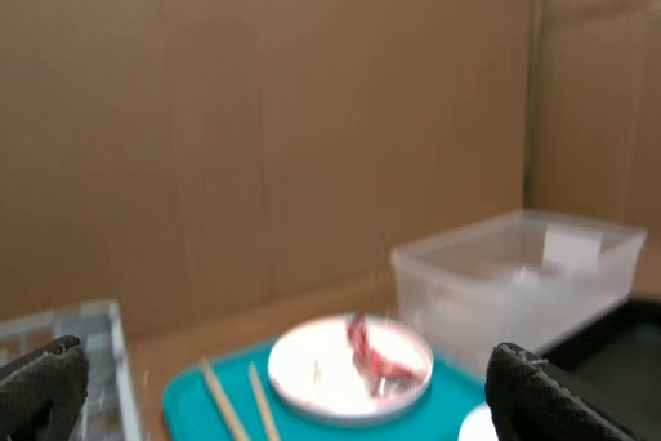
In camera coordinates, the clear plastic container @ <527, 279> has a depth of 28 inches.
